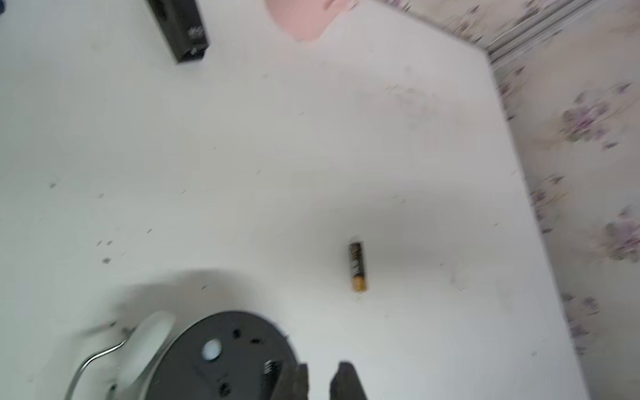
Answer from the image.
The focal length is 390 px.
Okay, how far behind the spot at pixel (296, 67) does the spot at pixel (625, 335) sit? A rough figure will do.
Answer:
roughly 20 cm
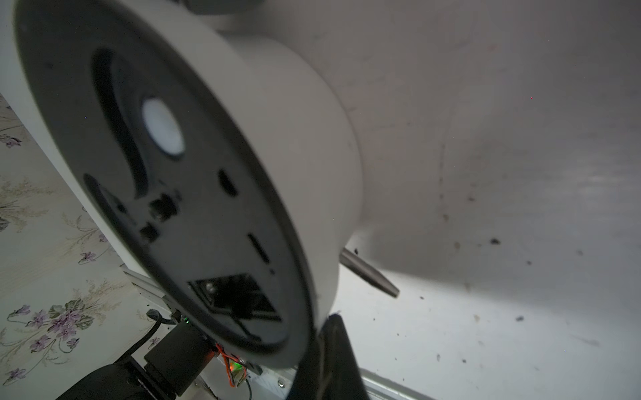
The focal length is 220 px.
Okay, how far behind the spot at pixel (404, 146) does the spot at pixel (397, 374) sit? A rough figure will do.
Answer:
roughly 6 cm
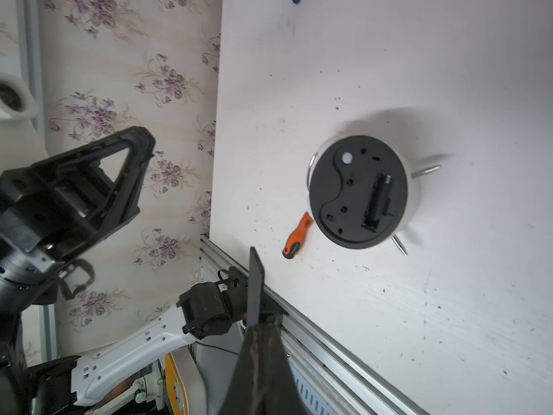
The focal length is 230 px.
Okay, how far behind the spot at pixel (355, 158) does the spot at pixel (228, 17) sit? A rough figure will do.
Answer:
roughly 31 cm
